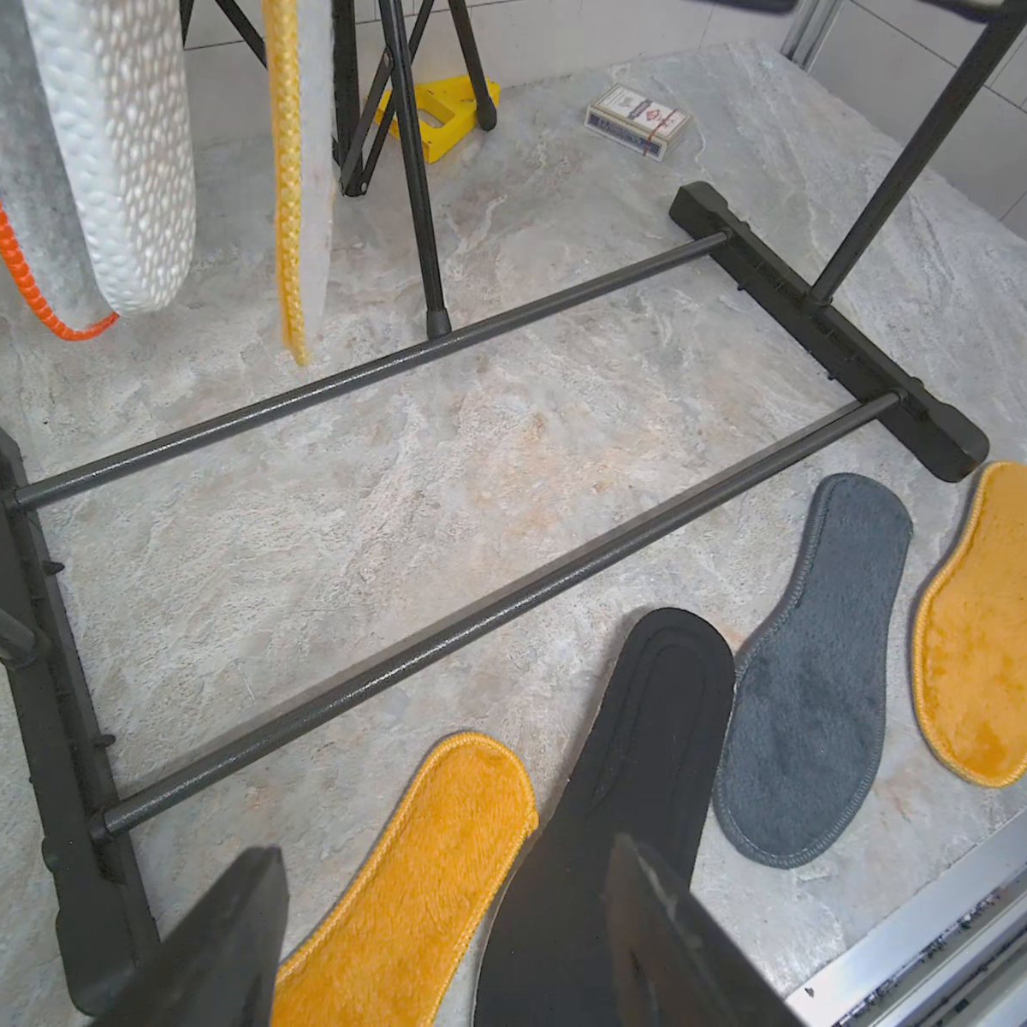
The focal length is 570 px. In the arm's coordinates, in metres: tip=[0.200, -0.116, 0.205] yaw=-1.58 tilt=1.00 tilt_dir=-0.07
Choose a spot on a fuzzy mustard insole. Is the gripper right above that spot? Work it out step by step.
Fuzzy mustard insole: at (984, 654)
Where the gripper would land: (418, 883)
Gap right in the picture ≈ 0.336 m
Gap up in the picture ≈ 0.109 m
Picture right, in the arm's axes = (cos(yaw), sin(yaw)) = (cos(-1.58), sin(-1.58)) = (-0.009, -1.000)
Picture up, in the arm's axes = (-sin(yaw), cos(yaw)) = (1.000, -0.009)
Move = gap right · picture right + gap up · picture up = 0.336 · (-0.009, -1.000) + 0.109 · (1.000, -0.009) = (0.106, -0.337) m
Goal = tip + move = (0.200, -0.116) + (0.106, -0.337) = (0.306, -0.453) m
Length of the move = √(0.106² + (-0.337)²) = 0.353 m
Lined up (within 0.02 m)? 0.353 ≥ 0.02, so no
